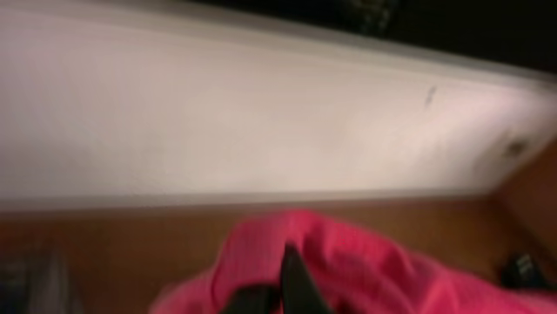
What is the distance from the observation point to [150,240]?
54.4cm

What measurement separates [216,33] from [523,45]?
63.9 cm

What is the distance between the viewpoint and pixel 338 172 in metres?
0.702

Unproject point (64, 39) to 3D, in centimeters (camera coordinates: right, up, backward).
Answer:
(-27.4, 15.0, -35.7)

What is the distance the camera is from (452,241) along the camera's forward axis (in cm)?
76.1

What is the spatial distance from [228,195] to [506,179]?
0.938 metres

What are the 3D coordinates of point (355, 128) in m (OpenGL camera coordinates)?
(0.162, 0.062, -0.602)

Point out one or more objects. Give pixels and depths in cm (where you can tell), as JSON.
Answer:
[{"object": "white wall", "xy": [262, 114], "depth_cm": 51.8}, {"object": "red fabric", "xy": [374, 265]}]

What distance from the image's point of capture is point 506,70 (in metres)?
0.621

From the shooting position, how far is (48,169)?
0.497 m

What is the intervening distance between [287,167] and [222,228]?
19.5cm

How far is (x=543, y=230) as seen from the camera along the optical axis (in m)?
0.864

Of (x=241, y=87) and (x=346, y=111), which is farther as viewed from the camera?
(x=346, y=111)

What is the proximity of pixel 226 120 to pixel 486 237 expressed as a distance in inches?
31.89

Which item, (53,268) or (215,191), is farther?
(215,191)

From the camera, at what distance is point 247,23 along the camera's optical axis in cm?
40.9

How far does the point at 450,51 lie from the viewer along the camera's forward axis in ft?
1.818

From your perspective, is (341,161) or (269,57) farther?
(341,161)
